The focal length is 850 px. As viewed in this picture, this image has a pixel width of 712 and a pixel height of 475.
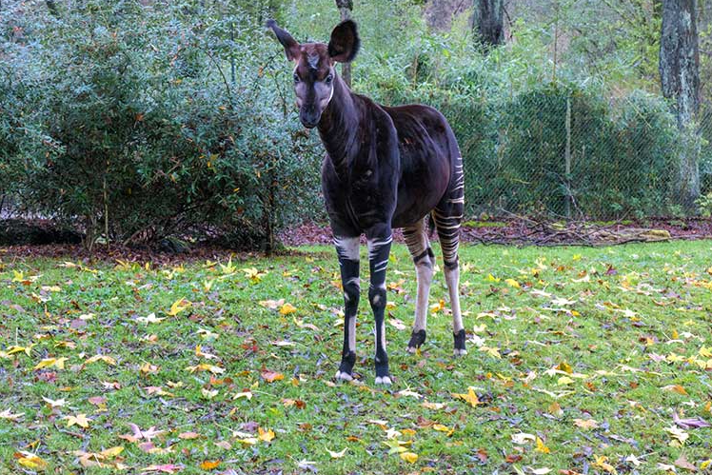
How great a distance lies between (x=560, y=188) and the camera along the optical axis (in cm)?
1474

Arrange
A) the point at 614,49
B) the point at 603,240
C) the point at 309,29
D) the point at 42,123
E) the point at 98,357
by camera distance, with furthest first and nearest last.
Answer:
the point at 614,49, the point at 309,29, the point at 603,240, the point at 42,123, the point at 98,357

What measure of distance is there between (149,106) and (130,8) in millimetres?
1245

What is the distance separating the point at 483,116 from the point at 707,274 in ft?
18.0

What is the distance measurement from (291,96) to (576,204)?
6268mm

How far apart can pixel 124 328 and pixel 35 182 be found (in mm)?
3795

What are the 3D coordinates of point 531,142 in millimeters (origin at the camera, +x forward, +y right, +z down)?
(14741, 3056, -1657)

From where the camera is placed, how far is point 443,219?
667 cm

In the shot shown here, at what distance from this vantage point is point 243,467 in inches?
175

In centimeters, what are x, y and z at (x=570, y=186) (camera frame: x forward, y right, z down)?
(1481, 375, -90)

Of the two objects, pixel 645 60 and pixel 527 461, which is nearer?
pixel 527 461

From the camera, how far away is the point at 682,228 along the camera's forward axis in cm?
1484

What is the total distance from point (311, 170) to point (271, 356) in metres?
4.36

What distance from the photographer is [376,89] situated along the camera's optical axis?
14496mm

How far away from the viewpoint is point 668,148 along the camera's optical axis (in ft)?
50.2

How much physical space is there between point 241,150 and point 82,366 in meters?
4.46

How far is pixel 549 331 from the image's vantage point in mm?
7382

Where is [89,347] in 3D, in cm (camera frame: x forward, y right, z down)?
(616, -194, 81)

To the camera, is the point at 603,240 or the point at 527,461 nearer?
the point at 527,461

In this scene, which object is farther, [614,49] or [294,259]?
[614,49]

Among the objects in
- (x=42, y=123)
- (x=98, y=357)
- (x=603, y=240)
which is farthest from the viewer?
(x=603, y=240)

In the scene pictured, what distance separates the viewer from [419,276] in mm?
6671

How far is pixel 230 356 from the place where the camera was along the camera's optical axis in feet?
20.4
